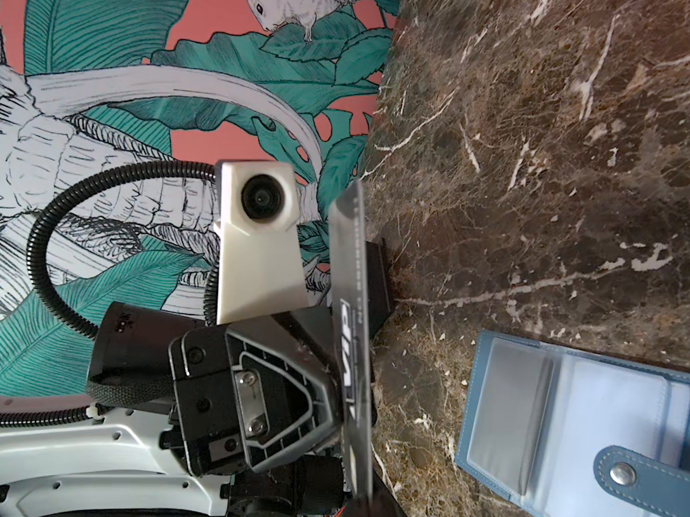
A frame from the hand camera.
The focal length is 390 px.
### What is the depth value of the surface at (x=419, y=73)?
58.4 cm

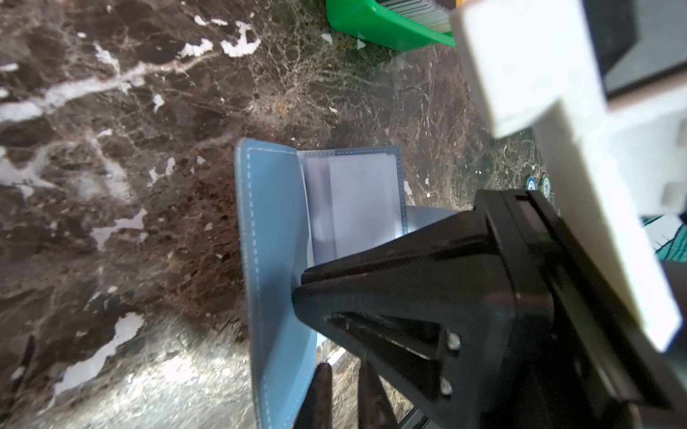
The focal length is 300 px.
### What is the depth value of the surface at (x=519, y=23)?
5.9 cm

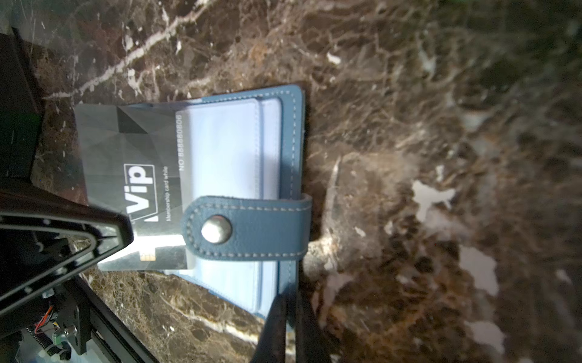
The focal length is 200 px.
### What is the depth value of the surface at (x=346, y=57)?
7.5 cm

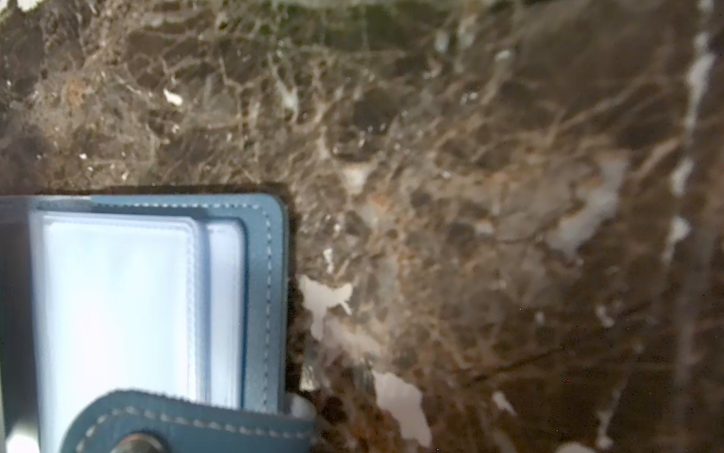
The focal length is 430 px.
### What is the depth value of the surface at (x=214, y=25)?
9.4 cm

